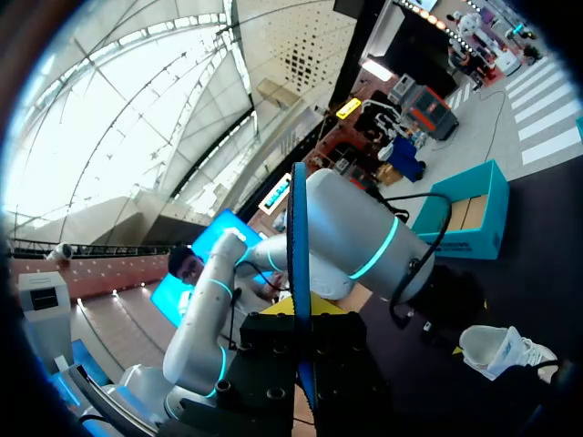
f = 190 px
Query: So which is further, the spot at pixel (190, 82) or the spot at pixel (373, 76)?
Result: The spot at pixel (373, 76)
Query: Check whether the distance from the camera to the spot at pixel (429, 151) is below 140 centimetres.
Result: No
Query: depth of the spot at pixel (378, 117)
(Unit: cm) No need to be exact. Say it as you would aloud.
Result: Four hundred sixty-five centimetres
